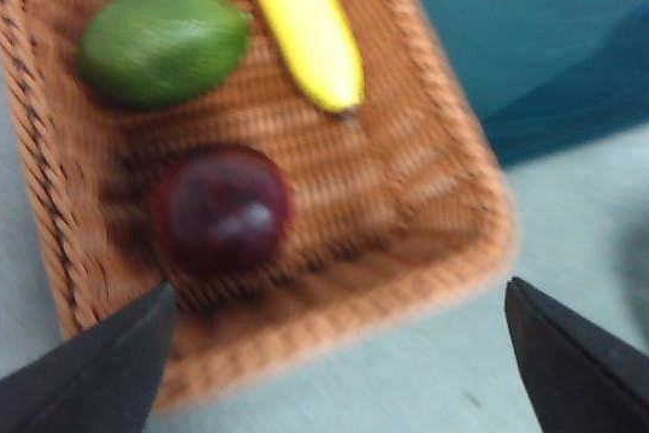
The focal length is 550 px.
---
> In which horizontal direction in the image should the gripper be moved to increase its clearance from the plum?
right
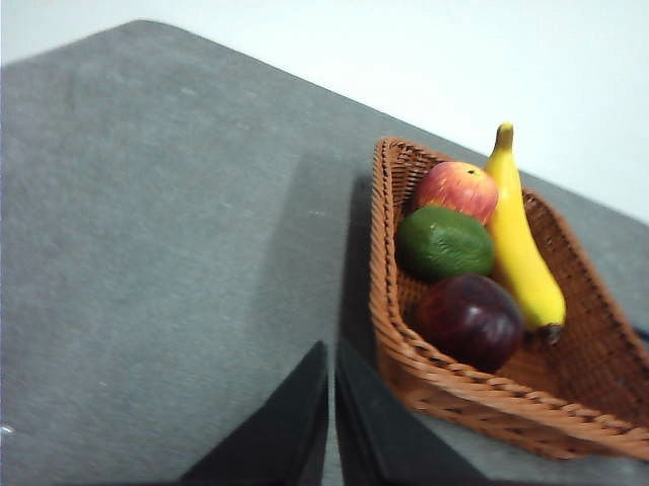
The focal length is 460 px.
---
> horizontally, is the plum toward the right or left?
right
